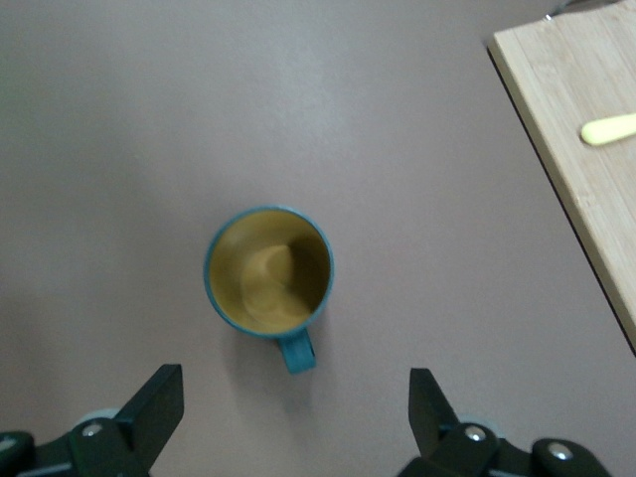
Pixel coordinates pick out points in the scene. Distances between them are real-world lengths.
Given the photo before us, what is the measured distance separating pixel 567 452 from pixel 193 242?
0.30 m

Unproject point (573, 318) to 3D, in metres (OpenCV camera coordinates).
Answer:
(0.218, 0.065, 0.329)

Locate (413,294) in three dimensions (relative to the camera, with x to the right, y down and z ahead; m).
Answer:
(0.080, 0.045, 0.332)

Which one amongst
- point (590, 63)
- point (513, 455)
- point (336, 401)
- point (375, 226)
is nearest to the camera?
point (513, 455)

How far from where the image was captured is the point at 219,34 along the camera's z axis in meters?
0.39

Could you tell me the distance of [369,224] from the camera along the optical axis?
34.6 centimetres

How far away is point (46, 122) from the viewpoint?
36.3 cm

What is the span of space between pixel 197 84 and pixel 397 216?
0.23 metres

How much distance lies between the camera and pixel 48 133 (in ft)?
1.18

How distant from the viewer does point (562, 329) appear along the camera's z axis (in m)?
0.33

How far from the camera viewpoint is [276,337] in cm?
22.9

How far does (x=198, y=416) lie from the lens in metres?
0.31

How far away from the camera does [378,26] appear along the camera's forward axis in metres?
0.40

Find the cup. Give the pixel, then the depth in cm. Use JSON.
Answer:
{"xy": [268, 270], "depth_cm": 33.0}

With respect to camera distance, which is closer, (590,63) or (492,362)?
(492,362)

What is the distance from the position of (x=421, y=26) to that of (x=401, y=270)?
0.845 ft

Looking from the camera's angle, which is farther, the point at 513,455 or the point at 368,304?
the point at 368,304

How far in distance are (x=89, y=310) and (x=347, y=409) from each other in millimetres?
230
